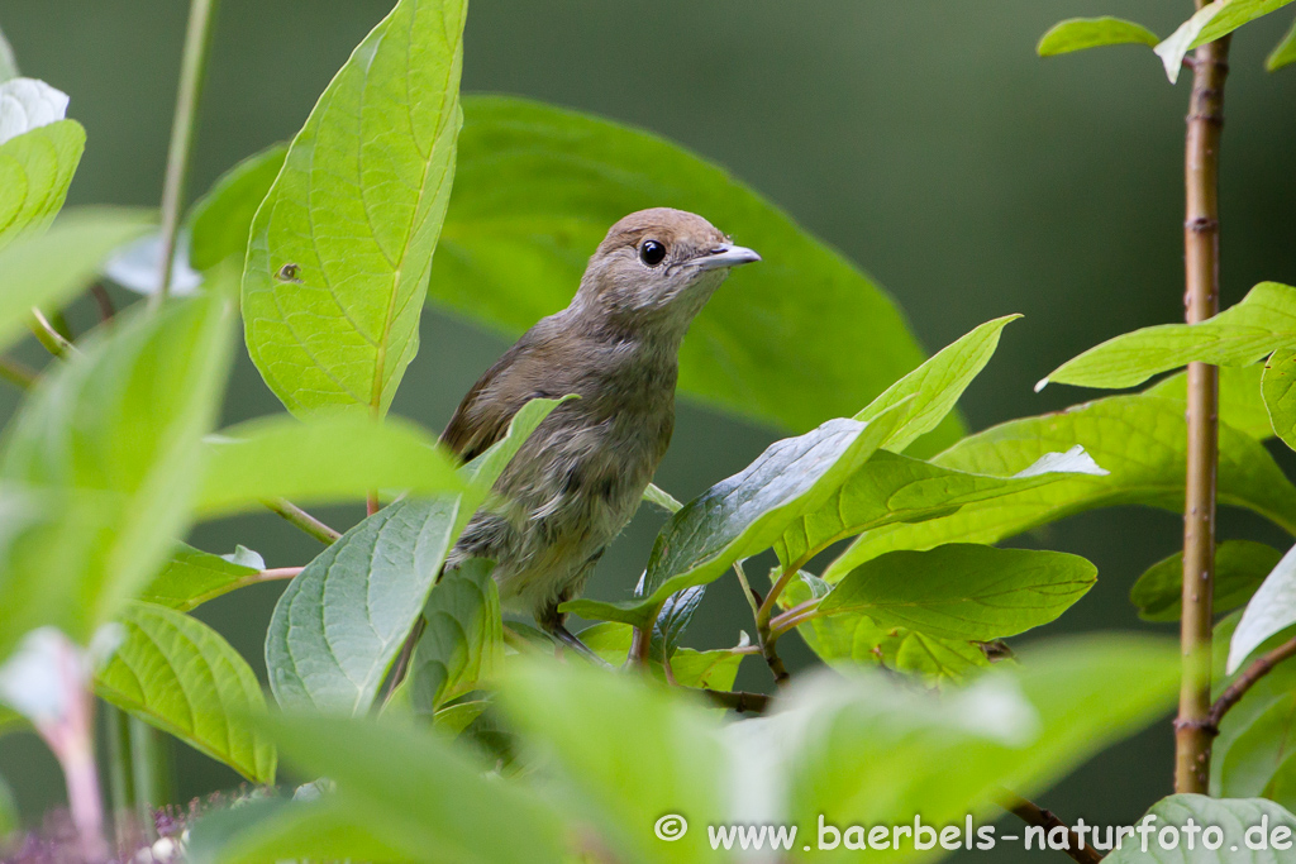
The small brown bird — how wide is it in reality? Report lengths in mm.
39 millimeters
What's the z-distance of the small brown bird from the camera? Report lengths in mm.
336 millimeters
